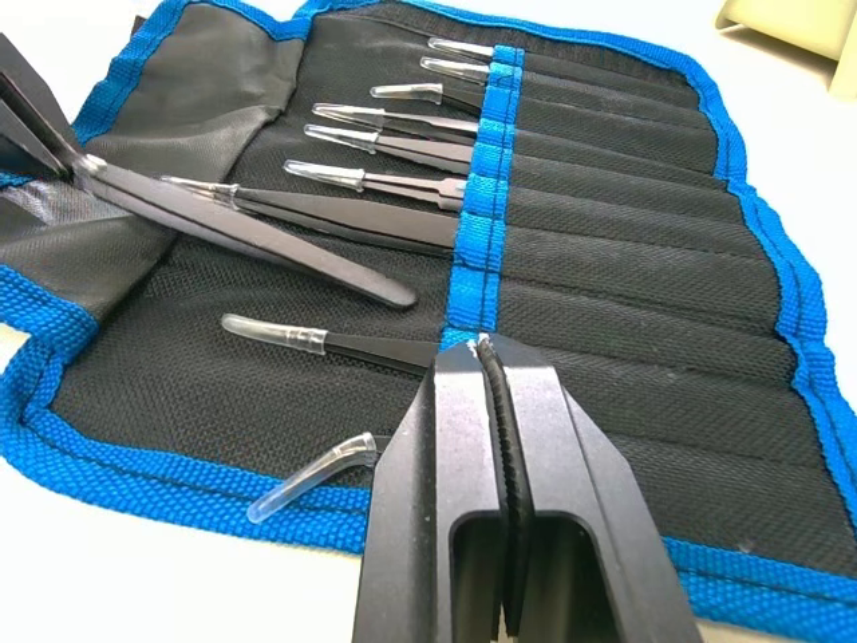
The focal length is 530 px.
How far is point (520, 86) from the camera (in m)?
0.218
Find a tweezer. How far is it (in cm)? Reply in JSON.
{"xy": [445, 193], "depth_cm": 16.4}
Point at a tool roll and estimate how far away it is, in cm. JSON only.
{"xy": [617, 248], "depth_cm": 15.3}
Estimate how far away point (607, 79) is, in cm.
23.3
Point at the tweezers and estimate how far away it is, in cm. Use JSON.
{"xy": [364, 221], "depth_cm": 15.2}
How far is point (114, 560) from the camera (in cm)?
9.5
